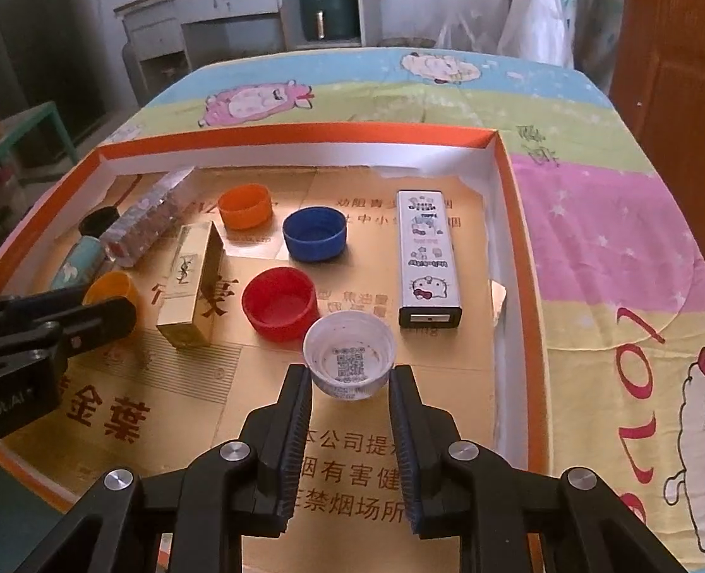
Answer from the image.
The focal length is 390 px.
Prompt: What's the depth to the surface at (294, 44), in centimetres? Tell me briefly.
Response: Measured from the camera, the surface at (294, 44) is 141 centimetres away.

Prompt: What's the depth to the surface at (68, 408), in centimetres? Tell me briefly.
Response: Measured from the camera, the surface at (68, 408) is 14 centimetres away.

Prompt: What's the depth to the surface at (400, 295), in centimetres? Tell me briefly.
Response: Measured from the camera, the surface at (400, 295) is 16 centimetres away.

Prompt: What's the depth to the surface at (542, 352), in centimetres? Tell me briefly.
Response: Measured from the camera, the surface at (542, 352) is 11 centimetres away.

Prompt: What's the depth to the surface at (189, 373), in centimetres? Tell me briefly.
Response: Measured from the camera, the surface at (189, 373) is 15 centimetres away.

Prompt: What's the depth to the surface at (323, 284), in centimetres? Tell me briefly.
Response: Measured from the camera, the surface at (323, 284) is 17 centimetres away.

